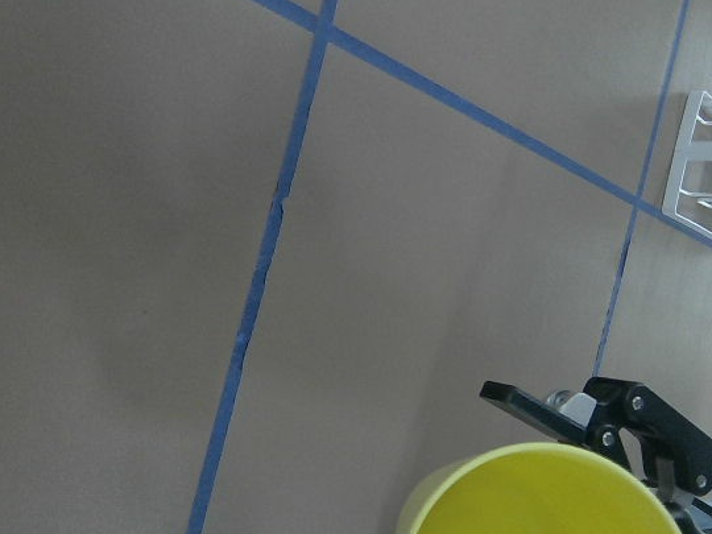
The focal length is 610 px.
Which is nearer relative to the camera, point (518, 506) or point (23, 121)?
point (518, 506)

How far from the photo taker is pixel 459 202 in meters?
0.45

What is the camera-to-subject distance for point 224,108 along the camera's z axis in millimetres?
323

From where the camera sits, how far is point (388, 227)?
1.332 feet

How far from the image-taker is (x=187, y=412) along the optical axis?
33.6 cm

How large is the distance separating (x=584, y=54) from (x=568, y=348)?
258 millimetres

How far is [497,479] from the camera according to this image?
0.778 feet

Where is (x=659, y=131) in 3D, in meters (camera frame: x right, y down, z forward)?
(0.301, -0.135, 0.606)

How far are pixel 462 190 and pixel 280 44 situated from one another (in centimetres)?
17.3

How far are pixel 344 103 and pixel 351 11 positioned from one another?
0.05 m

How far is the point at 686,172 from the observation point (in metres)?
0.65

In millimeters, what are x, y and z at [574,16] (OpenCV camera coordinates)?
(177, -203, 495)

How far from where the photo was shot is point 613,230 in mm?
580

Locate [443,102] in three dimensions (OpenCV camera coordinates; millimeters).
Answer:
(60, -113, 421)

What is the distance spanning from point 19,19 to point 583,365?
52.2cm

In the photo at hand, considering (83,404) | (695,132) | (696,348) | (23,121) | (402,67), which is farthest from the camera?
(696,348)

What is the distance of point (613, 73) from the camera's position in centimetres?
54.3

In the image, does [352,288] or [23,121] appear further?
[352,288]

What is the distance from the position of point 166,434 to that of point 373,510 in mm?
177

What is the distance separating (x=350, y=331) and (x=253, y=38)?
186 millimetres

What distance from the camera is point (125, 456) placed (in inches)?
12.53

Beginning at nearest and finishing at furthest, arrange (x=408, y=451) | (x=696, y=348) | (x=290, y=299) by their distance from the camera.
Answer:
(x=290, y=299)
(x=408, y=451)
(x=696, y=348)
